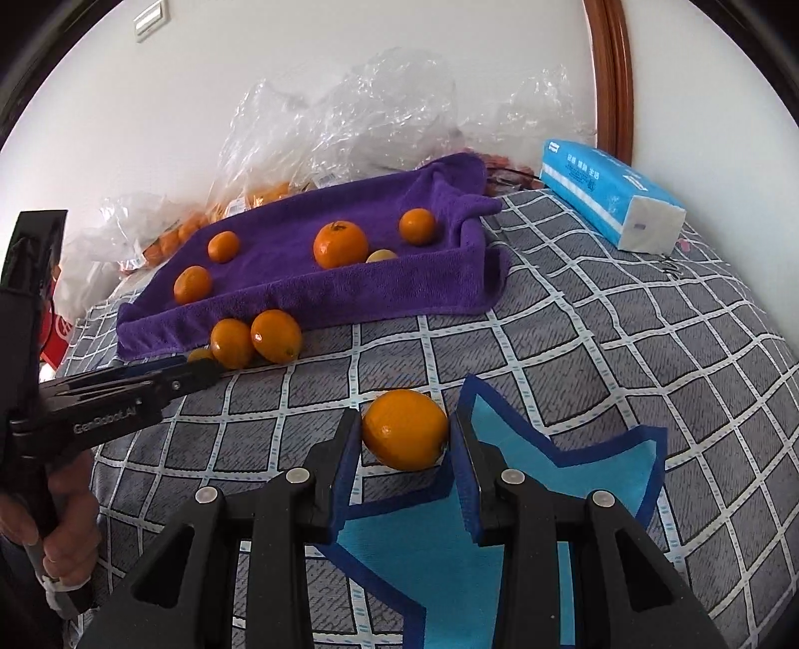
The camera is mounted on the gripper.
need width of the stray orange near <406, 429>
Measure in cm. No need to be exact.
3cm

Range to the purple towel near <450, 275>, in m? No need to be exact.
0.18m

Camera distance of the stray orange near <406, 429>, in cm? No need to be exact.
10cm

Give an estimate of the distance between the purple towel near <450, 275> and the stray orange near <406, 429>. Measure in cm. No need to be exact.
11cm

